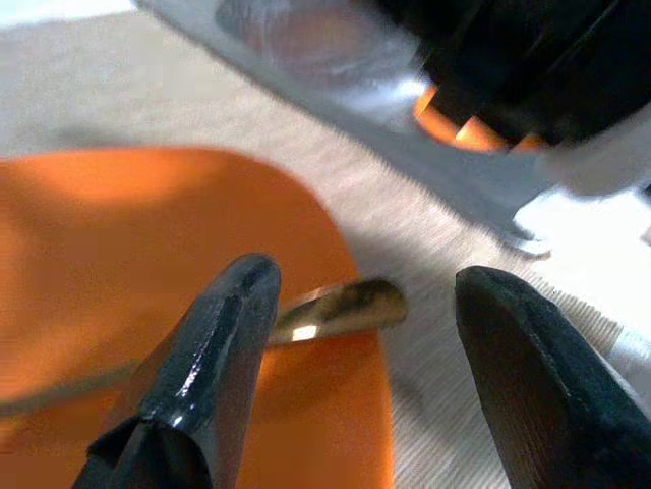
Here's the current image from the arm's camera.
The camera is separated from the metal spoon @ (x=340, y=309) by 12.6 centimetres.
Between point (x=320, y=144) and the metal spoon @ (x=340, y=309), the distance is 12.3 centimetres.
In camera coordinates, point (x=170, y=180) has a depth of 17.3 centimetres.
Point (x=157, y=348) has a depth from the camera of 6.7 centimetres.
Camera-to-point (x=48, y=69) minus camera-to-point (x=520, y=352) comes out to 18.4 centimetres.
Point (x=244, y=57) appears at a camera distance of 29.3 centimetres.
